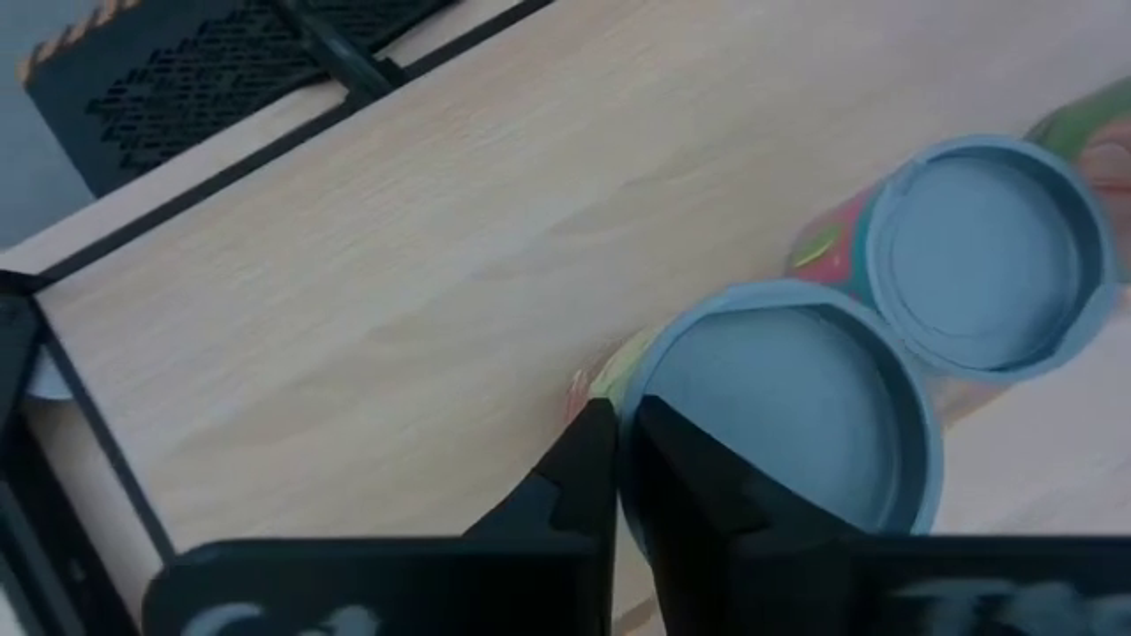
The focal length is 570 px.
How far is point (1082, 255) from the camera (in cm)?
14.6
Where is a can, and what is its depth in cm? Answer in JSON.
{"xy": [967, 246], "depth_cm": 14.9}
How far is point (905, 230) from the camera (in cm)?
14.8
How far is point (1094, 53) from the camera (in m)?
0.207
